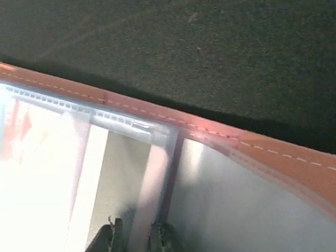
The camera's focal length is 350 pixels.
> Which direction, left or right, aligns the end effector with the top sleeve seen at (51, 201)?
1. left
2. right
1
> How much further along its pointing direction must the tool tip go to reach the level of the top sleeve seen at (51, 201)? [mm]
12 mm
